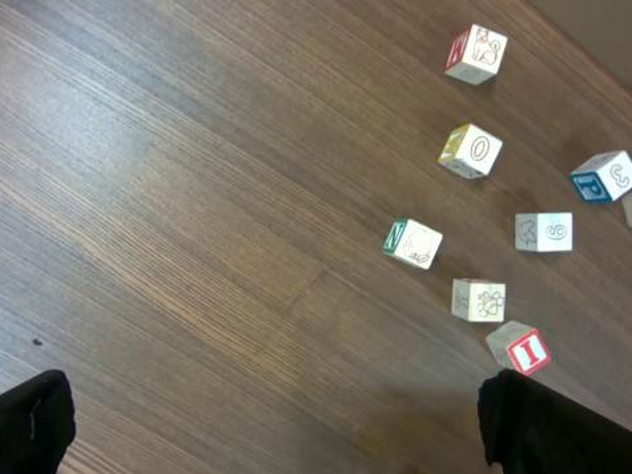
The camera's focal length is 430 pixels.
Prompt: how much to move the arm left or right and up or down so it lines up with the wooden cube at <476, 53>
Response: 147 mm to the right and 56 mm up.

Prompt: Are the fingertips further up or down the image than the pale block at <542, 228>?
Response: Down.

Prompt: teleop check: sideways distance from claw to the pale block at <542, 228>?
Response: 204 mm to the right.

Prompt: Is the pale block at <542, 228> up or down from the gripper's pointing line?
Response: Down.

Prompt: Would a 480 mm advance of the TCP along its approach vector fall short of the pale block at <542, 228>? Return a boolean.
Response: False

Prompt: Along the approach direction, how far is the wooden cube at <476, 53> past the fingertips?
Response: 288 mm.

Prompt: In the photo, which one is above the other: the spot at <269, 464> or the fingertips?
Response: The fingertips.

